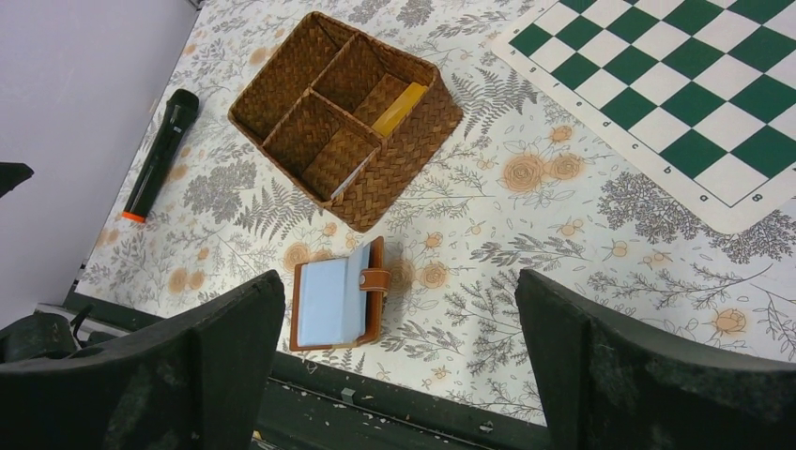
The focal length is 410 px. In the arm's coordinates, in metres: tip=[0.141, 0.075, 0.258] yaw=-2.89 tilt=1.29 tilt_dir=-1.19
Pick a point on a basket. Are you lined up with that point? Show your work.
Basket: at (335, 75)
Going straight down, the gripper lands at: (521, 347)
Gap right in the image ≈ -0.177 m
Gap up in the image ≈ 0.331 m
Image right, in the arm's axes = (cos(yaw), sin(yaw)) = (cos(-2.89), sin(-2.89)) = (-0.969, -0.249)
Image up, in the arm's axes = (-sin(yaw), cos(yaw)) = (0.249, -0.969)
Move = gap right × image right + gap up × image up = -0.177 × (-0.969, -0.249) + 0.331 × (0.249, -0.969) = (0.254, -0.277) m
Target = tip + move = (0.141, 0.075) + (0.254, -0.277) = (0.395, -0.202) m
Distance to move = √(0.254² + (-0.277)²) = 0.376 m
Lined up (within 0.02 m)? 0.376 ≥ 0.02, so no
